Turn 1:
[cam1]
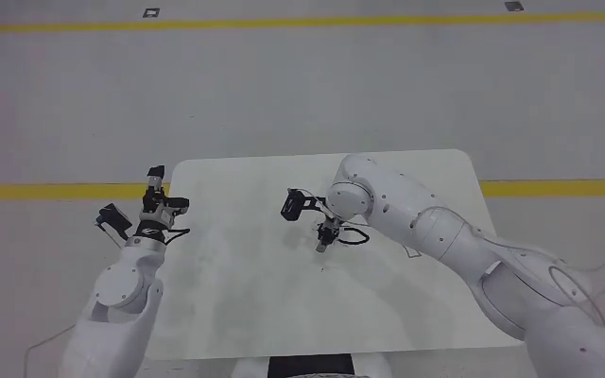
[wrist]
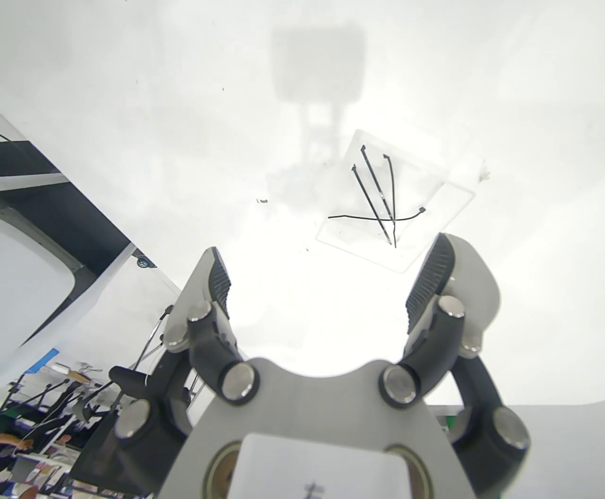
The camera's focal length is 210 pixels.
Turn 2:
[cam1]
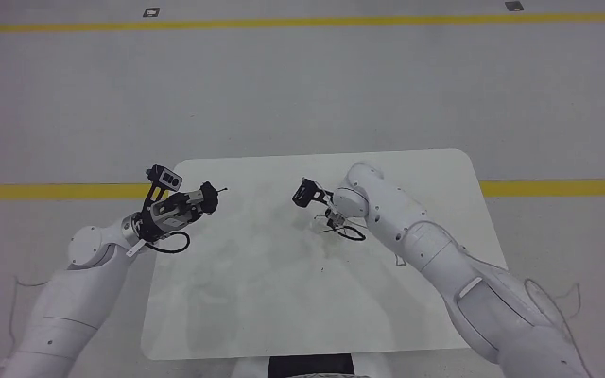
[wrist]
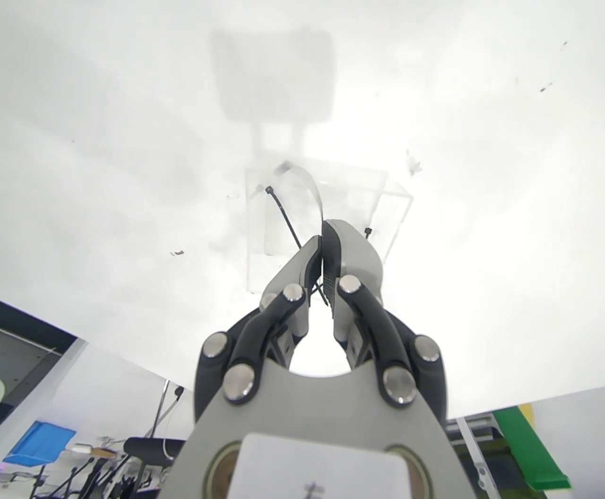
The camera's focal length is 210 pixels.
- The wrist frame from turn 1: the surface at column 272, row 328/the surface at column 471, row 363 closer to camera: the surface at column 471, row 363
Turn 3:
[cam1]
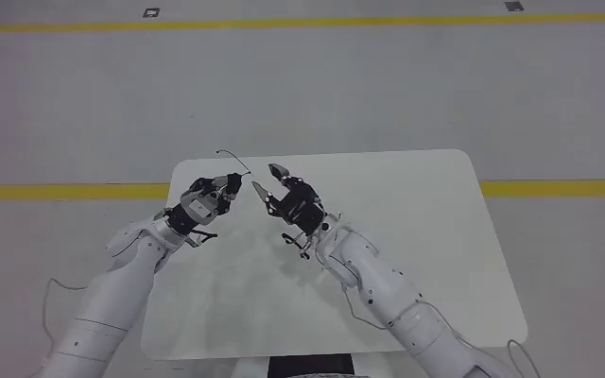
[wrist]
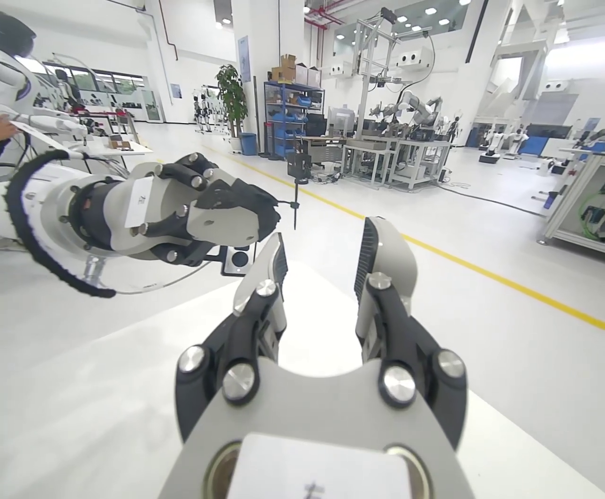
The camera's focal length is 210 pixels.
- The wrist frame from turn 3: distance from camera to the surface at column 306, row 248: 191.9 centimetres
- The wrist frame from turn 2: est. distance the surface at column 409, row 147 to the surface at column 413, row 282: 12.8 centimetres
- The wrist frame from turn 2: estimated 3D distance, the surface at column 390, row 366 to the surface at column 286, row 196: 12.7 centimetres
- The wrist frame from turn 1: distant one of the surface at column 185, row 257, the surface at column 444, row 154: the surface at column 185, row 257
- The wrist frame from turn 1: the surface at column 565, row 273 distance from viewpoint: 22.1 centimetres
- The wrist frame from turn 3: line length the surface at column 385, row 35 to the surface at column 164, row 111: 576.4 centimetres
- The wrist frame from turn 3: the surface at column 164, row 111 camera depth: 574.0 centimetres
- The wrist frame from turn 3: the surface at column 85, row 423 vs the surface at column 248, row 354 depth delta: 21.2 centimetres
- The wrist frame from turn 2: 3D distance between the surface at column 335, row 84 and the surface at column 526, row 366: 41.0 centimetres
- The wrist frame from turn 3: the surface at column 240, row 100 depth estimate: 472.6 centimetres
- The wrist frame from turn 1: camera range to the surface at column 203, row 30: 15.1 centimetres
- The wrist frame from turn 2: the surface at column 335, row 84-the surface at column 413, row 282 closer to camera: the surface at column 335, row 84
